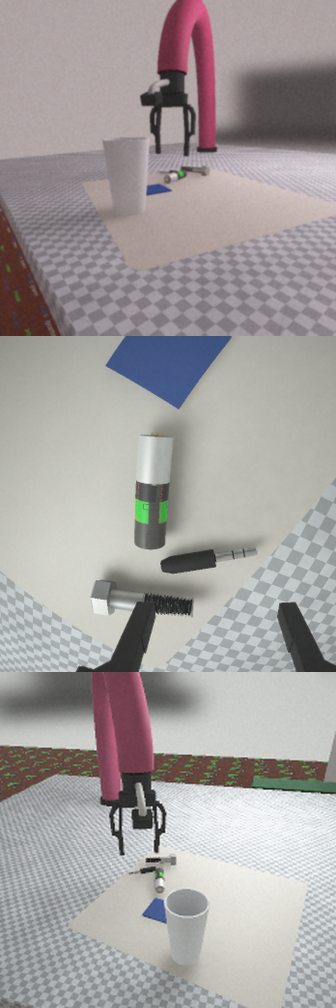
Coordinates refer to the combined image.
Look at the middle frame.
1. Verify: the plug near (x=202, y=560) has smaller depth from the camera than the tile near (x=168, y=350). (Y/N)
N
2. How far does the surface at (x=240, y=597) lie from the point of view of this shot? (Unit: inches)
I'd estimate 7.6 in.
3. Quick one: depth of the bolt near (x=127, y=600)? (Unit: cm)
Approximately 18.5 cm.
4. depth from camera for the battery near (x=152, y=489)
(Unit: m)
The battery near (x=152, y=489) sits about 0.157 m away.
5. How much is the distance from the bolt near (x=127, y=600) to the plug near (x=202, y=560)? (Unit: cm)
The distance is about 6.3 cm.
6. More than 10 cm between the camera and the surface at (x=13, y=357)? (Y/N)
Y
